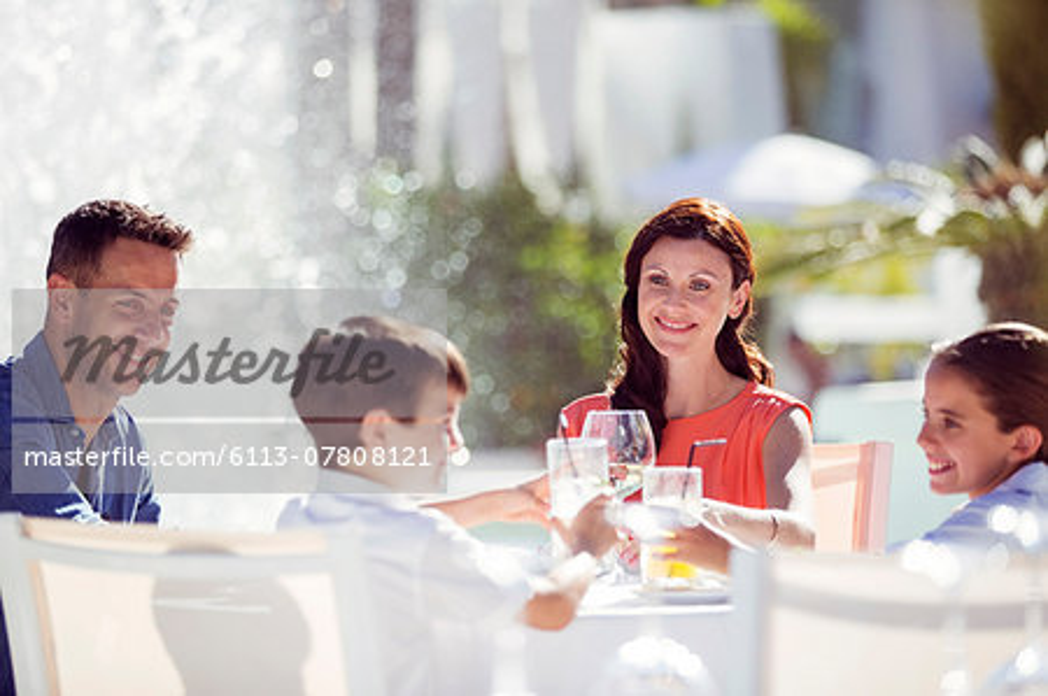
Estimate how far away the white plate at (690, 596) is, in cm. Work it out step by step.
Edge pixels: (640, 596), (730, 596)
Actual size: about 15.0 cm
Apparent size = 730 - 640 = 90 px
Focal length: about 2730 px
Distance = focal length * actual size / apparent size = 2730 * 15.0 / 90 = 455.0 cm
